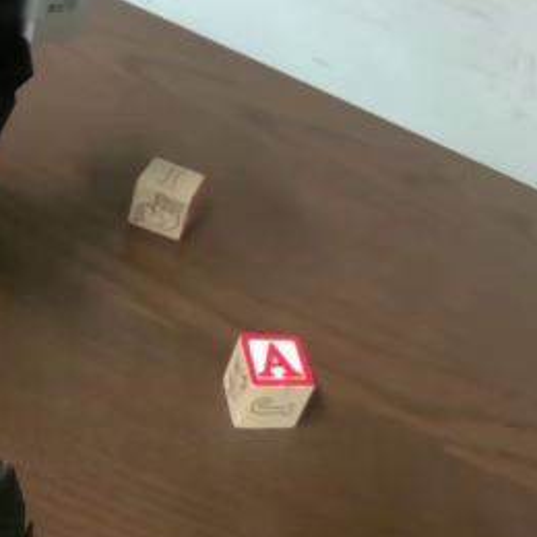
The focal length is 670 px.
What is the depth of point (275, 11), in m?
0.594
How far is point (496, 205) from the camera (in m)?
0.556
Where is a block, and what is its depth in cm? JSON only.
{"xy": [269, 370], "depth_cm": 28.8}
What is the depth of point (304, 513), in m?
0.276
